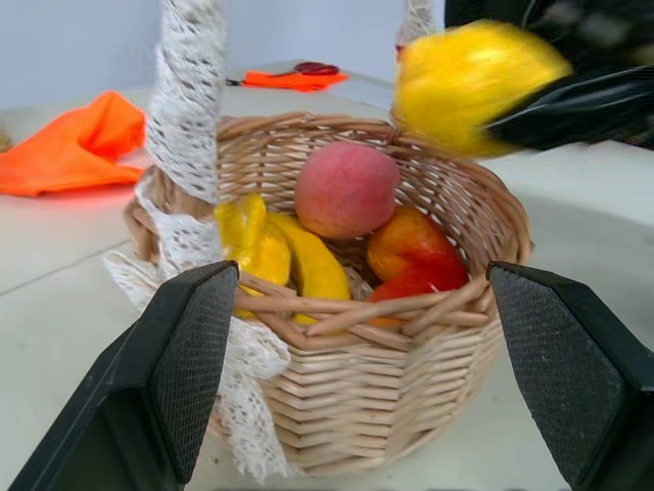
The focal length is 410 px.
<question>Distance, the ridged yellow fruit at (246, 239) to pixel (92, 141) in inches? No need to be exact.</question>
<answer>11</answer>
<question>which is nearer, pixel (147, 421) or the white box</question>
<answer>no white box visible</answer>
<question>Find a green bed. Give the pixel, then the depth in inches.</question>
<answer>can't see any green bed</answer>
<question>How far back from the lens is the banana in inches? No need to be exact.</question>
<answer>10</answer>
